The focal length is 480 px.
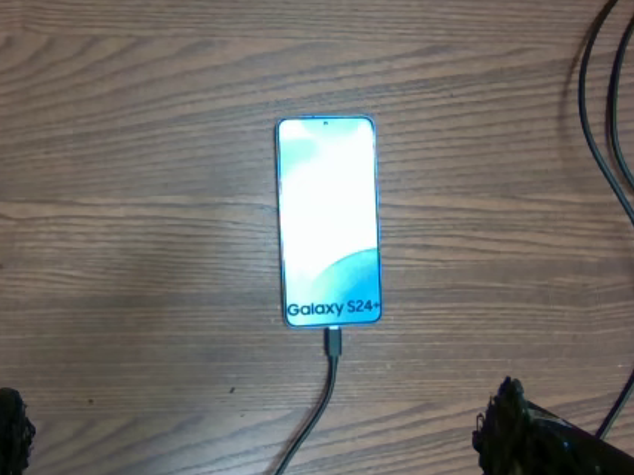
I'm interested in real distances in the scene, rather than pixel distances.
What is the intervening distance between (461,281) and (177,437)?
25.0cm

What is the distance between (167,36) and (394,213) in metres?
0.218

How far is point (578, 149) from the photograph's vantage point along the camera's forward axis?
41.8cm

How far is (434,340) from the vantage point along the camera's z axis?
1.278ft

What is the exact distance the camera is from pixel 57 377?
0.331m

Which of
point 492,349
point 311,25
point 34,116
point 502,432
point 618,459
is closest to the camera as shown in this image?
point 618,459

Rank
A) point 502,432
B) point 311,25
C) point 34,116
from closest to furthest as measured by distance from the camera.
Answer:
point 502,432, point 34,116, point 311,25

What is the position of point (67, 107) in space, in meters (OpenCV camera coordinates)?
(-0.183, -0.095, 0.336)

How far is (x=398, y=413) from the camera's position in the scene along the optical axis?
38.3 cm

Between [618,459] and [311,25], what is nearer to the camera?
[618,459]

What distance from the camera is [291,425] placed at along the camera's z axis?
36.5 cm

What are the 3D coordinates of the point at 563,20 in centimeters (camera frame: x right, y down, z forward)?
(19.9, -17.7, 41.8)

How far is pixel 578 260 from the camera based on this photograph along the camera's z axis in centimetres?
41.6

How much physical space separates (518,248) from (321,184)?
6.69 inches

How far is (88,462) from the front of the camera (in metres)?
0.334

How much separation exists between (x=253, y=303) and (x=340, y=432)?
0.121 meters

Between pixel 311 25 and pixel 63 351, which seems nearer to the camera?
pixel 63 351

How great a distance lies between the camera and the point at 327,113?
375mm

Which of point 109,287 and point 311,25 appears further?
point 311,25

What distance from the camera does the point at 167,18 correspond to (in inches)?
13.86

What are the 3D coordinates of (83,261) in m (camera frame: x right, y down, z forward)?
(-0.171, 0.018, 0.336)

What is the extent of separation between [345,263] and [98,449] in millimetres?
229

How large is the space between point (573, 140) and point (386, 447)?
0.952 ft
